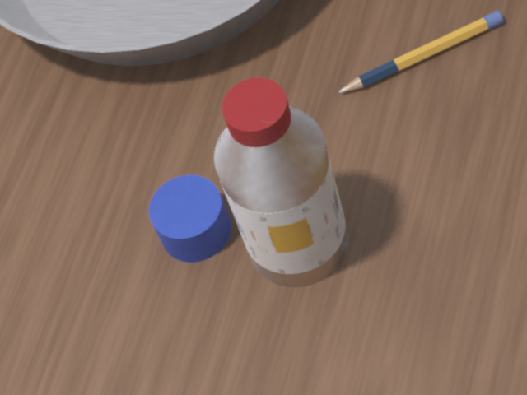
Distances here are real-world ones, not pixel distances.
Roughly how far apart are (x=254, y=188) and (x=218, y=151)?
0.092ft

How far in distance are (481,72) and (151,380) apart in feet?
0.823

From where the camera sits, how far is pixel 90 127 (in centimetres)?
78.8

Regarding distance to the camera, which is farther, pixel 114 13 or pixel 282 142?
pixel 114 13

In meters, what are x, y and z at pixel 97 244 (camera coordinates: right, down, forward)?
(-0.091, 0.026, 0.745)

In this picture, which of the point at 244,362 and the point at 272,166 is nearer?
the point at 272,166

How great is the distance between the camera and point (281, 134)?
61.7 cm

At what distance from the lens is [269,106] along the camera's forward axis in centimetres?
61.3

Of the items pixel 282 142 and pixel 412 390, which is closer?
pixel 282 142

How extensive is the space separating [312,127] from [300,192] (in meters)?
0.032

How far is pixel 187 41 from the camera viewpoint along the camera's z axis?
0.761m

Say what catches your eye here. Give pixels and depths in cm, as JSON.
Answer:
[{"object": "bottle", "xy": [280, 185], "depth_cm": 63.1}, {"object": "cylinder", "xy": [190, 218], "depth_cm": 71.2}]

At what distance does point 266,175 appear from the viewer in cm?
62.8

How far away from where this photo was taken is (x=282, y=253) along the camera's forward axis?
0.678m

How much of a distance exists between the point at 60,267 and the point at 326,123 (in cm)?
16.8

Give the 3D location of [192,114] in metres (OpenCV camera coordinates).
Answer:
(-0.041, -0.048, 0.780)

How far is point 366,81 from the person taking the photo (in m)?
0.762

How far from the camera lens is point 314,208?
654 mm
